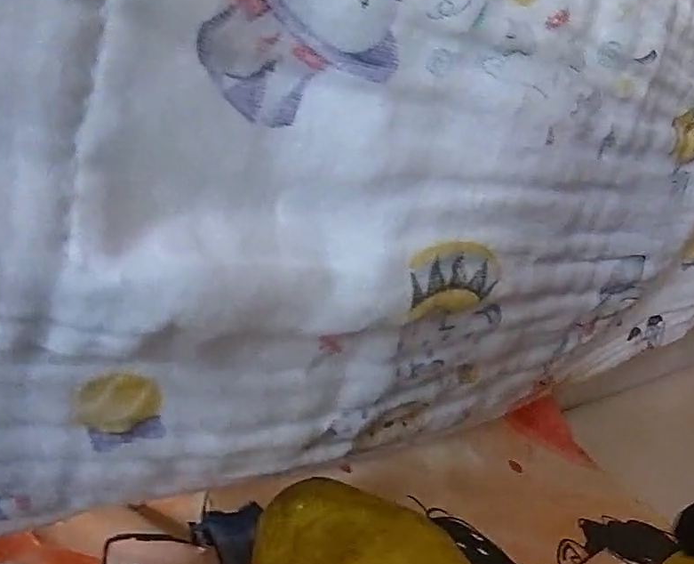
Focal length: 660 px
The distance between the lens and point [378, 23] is 10.3 cm.
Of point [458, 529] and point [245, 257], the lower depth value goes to point [245, 257].
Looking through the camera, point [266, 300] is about 11.1 cm away.
